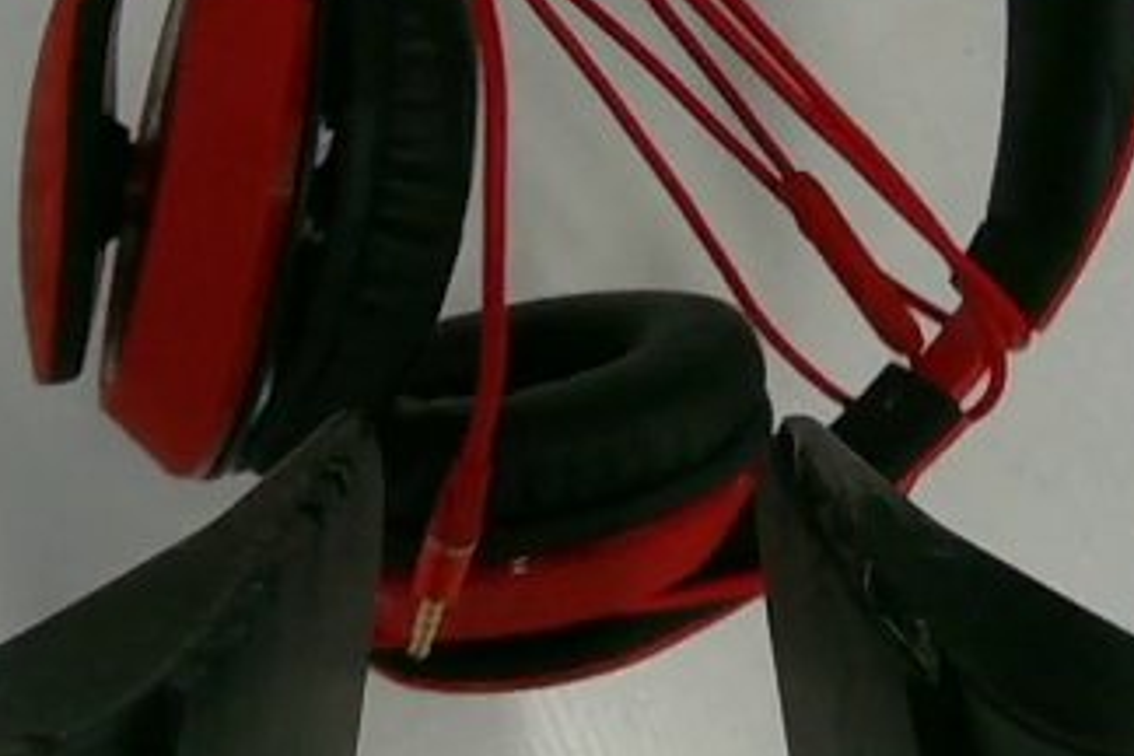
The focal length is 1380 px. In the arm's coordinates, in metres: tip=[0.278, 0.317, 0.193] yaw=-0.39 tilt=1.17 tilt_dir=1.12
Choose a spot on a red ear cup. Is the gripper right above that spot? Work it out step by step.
Red ear cup: at (225, 131)
Going straight down, the gripper lands at: (520, 518)
Offset right in the image ≈ -0.043 m
Offset up in the image ≈ 0.049 m
Image right, in the arm's axes = (cos(yaw), sin(yaw)) = (cos(-0.39), sin(-0.39)) = (0.925, -0.380)
Image up, in the arm's axes = (-sin(yaw), cos(yaw)) = (0.380, 0.925)
Move = offset right · image right + offset up · image up = -0.043 · (0.925, -0.380) + 0.049 · (0.380, 0.925) = (-0.021, 0.062) m
New position = tip + move = (0.278, 0.317) + (-0.021, 0.062) = (0.257, 0.379) m
Length of the move = √((-0.021)² + 0.062²) = 0.065 m
Lined up (within 0.02 m)? 0.065 ≥ 0.02, so no
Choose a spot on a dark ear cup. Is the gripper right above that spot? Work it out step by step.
Dark ear cup: at (386, 194)
Going straight down, the gripper lands at: (520, 518)
Offset right in the image ≈ -0.021 m
Offset up in the image ≈ 0.040 m
Image right, in the arm's axes = (cos(yaw), sin(yaw)) = (cos(-0.39), sin(-0.39)) = (0.925, -0.380)
Image up, in the arm's axes = (-sin(yaw), cos(yaw)) = (0.380, 0.925)
Move = offset right · image right + offset up · image up = -0.021 · (0.925, -0.380) + 0.040 · (0.380, 0.925) = (-0.004, 0.045) m
New position = tip + move = (0.278, 0.317) + (-0.004, 0.045) = (0.274, 0.362) m
Length of the move = √((-0.004)² + 0.045²) = 0.045 m
Lined up (within 0.02 m)? 0.045 ≥ 0.02, so no
